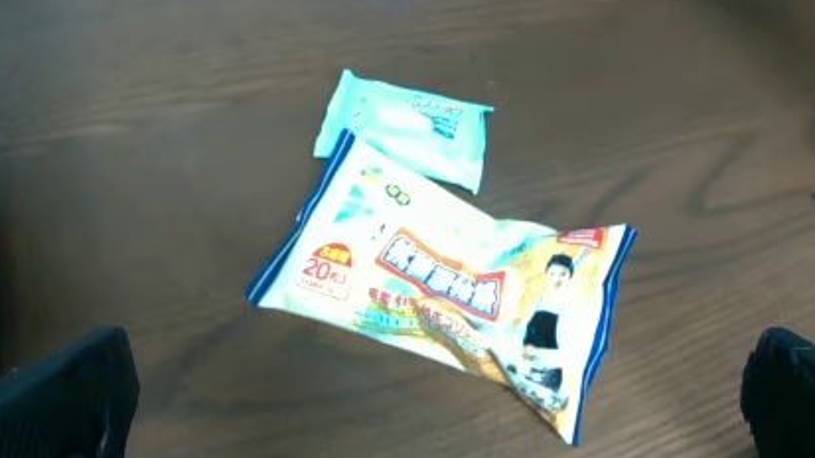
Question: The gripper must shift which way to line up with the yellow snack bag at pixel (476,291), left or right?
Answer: Right

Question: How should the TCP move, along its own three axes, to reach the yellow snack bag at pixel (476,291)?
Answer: Right: 1.0 inches, down: 7.9 inches, forward: 10.1 inches

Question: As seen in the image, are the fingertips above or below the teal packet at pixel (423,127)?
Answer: Below

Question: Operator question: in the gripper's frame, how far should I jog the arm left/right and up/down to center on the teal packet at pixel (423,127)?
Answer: Left: 0.4 inches, down: 5.8 inches

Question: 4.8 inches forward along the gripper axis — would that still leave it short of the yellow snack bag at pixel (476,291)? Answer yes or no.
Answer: Yes

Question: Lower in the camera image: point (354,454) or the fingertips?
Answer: Point (354,454)

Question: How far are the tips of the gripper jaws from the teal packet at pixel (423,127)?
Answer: 16.4 inches

